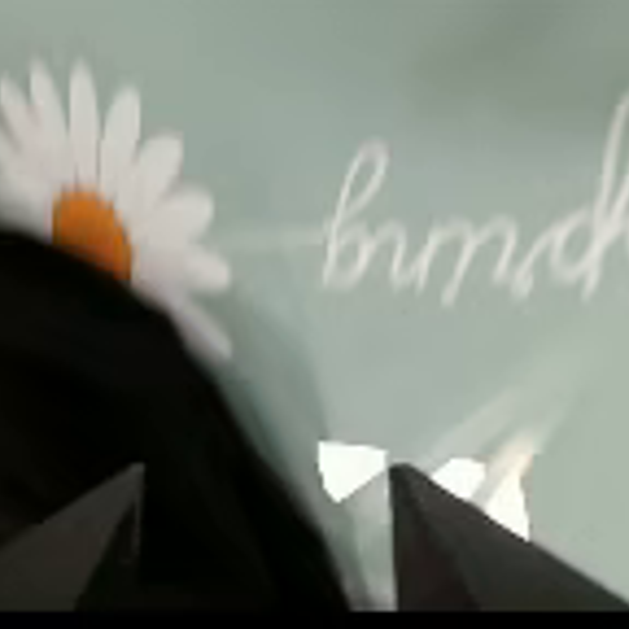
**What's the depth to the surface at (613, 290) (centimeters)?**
about 23.2 cm

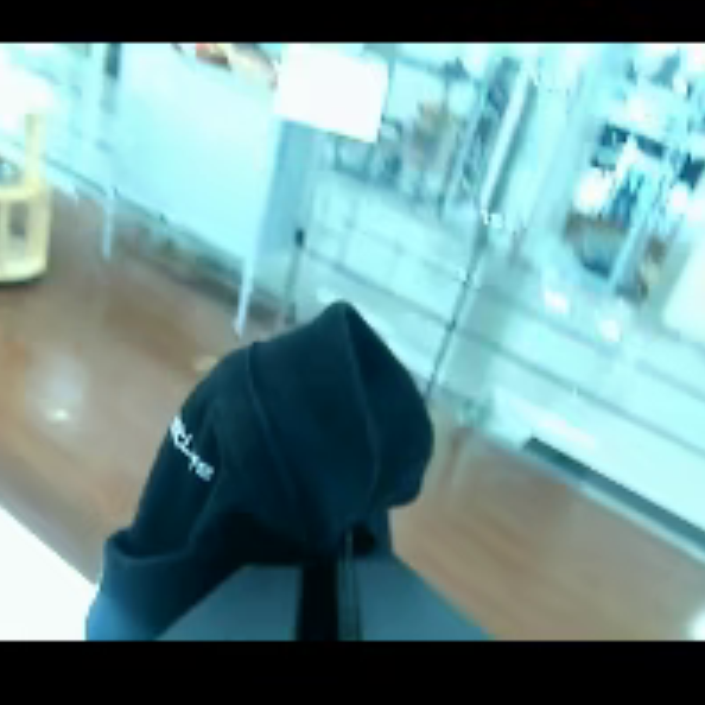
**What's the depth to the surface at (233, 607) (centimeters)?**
about 13.9 cm

